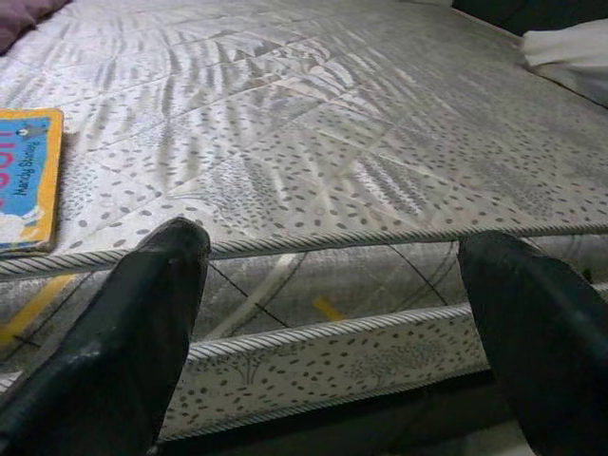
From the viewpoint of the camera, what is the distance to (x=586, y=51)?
32.58 inches

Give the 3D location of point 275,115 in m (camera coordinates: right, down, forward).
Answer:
(-0.035, -0.135, 0.481)

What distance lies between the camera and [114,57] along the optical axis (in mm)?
551

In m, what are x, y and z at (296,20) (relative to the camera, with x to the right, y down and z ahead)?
(-0.018, -0.491, 0.931)

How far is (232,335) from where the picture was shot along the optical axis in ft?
0.957

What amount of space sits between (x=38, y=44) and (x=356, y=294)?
568 millimetres

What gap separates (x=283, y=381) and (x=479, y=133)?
0.426m

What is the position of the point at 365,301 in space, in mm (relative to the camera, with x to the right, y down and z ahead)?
(51, 65, 320)

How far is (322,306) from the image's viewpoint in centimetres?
30.8

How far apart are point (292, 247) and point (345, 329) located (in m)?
0.085

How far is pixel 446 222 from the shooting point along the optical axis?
0.355 meters

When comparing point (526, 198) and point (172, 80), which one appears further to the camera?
point (172, 80)

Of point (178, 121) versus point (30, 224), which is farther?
point (178, 121)

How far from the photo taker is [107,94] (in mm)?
455

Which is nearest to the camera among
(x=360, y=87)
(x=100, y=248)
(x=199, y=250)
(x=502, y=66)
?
(x=199, y=250)

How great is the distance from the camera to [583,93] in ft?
2.761

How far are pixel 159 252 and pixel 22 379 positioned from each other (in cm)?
2.9

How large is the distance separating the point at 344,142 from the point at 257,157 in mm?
111

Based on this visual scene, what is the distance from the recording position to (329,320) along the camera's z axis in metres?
0.316

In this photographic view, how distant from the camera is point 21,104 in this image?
1.329 ft

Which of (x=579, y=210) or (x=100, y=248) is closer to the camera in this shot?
(x=100, y=248)

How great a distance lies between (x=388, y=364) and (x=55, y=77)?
0.509 meters

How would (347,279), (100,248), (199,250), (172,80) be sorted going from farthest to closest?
1. (172,80)
2. (347,279)
3. (100,248)
4. (199,250)
